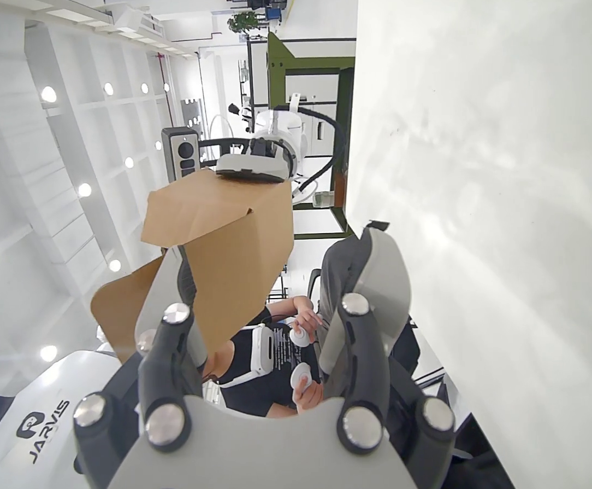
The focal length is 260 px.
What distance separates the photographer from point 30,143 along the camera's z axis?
3.363 meters

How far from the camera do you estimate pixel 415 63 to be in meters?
0.332

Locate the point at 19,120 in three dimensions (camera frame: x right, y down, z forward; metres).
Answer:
(-4.017, -1.812, 3.199)

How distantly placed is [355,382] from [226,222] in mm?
112

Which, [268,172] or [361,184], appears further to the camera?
[361,184]

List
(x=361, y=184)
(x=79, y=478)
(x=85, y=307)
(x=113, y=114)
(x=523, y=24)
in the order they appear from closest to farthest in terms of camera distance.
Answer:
(x=523, y=24) < (x=79, y=478) < (x=361, y=184) < (x=85, y=307) < (x=113, y=114)

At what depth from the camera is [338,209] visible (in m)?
1.217

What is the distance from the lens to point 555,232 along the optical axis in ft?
0.619

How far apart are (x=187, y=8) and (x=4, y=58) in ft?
9.722

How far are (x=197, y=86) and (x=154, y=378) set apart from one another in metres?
7.535

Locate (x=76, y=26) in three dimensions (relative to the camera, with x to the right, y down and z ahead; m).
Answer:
(-3.673, -3.675, 3.724)

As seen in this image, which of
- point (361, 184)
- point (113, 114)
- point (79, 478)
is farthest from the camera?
point (113, 114)

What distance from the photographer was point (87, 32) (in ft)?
13.010

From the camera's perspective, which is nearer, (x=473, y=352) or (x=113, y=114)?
(x=473, y=352)

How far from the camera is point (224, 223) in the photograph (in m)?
0.150

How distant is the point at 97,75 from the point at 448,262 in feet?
20.806

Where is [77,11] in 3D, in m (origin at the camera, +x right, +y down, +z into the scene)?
(-3.304, -3.561, 3.346)

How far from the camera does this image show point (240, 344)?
0.834 meters

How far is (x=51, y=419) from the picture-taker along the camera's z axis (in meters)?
0.266

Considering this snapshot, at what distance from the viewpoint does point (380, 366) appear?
0.073 metres

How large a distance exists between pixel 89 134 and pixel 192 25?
133.19 inches

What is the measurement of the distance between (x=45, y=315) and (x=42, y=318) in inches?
1.99
